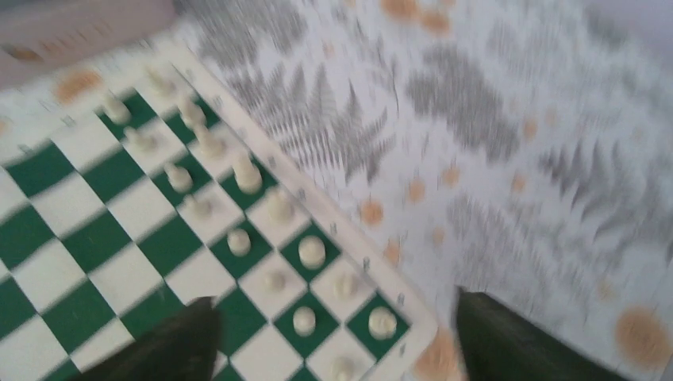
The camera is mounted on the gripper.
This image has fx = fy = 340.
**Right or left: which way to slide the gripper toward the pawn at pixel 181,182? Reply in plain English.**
Hmm, left.

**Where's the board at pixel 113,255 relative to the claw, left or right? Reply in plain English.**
Left.

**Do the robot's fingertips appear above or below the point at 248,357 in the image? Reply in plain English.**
In the image, the robot's fingertips are above the point at 248,357.

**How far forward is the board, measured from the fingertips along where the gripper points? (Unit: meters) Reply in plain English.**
Still 0.127 metres.

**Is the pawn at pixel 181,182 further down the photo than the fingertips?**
No.

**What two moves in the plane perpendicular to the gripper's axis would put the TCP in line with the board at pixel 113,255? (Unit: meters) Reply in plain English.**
It's 0.170 metres to the left and 0.075 metres down in the gripper's frame.

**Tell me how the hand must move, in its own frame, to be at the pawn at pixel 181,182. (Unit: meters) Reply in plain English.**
Using the gripper's own axes, the move from the fingertips to the pawn at pixel 181,182 is 0.128 metres to the left, 0.033 metres down and 0.167 metres forward.

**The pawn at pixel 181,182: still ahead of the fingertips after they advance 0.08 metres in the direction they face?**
Yes

